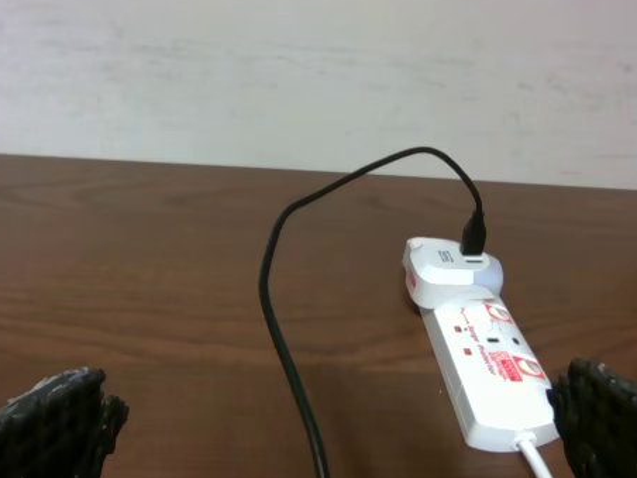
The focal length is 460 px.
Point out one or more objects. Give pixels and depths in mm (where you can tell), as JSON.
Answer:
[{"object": "round white plug", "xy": [448, 270], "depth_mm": 339}, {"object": "black cable", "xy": [267, 302]}, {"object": "socket", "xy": [492, 363], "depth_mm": 300}]

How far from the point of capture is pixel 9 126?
1.897 ft

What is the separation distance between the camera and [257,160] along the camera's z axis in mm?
611

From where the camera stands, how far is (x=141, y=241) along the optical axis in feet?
1.452

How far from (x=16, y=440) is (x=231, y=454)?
211mm

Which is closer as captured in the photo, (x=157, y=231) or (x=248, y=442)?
(x=248, y=442)

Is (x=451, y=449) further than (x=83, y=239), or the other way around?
(x=83, y=239)

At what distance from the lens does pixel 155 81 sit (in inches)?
21.86

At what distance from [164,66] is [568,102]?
50.5 cm

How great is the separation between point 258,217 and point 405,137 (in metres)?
0.234

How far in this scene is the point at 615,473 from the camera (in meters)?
0.080

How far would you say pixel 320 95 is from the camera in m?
0.569

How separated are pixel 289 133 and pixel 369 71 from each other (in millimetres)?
126

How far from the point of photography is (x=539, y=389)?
28.4 centimetres

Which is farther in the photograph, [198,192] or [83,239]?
[198,192]

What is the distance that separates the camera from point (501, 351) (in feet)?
1.016

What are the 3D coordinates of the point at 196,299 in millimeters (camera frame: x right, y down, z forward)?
(-100, 50, 373)

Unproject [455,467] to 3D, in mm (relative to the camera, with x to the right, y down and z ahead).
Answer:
(79, 131, 261)
